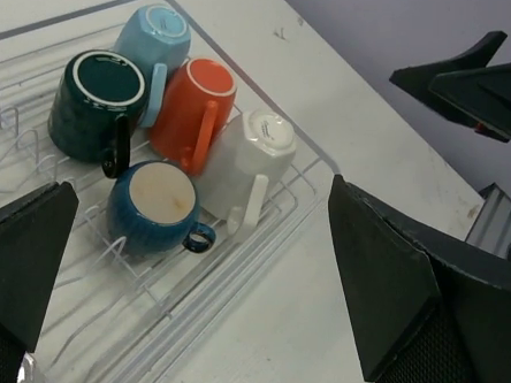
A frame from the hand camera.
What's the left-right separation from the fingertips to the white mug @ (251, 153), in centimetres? 4.0 centimetres right
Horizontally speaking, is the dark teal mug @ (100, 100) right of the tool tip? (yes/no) no
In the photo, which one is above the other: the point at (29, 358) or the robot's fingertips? the robot's fingertips
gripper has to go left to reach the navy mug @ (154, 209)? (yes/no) yes
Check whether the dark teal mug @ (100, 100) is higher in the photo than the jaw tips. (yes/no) yes
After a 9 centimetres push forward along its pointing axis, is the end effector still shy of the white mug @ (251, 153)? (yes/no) yes
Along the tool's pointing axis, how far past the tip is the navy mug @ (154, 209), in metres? 0.131 metres
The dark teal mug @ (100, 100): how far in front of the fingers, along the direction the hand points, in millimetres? 218 millimetres
